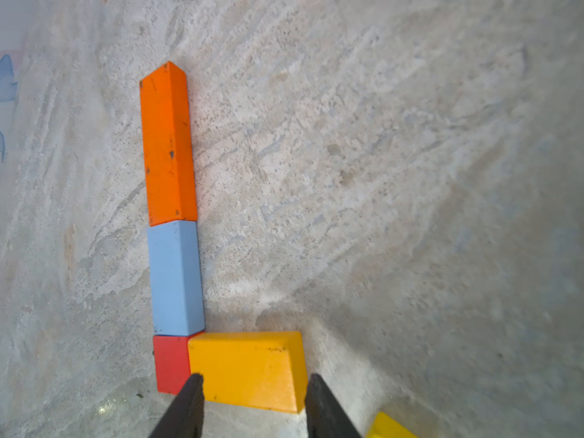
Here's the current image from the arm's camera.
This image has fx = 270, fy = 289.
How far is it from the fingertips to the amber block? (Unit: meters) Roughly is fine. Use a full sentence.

From the end effector fingertips to the amber block it is 0.03 metres.

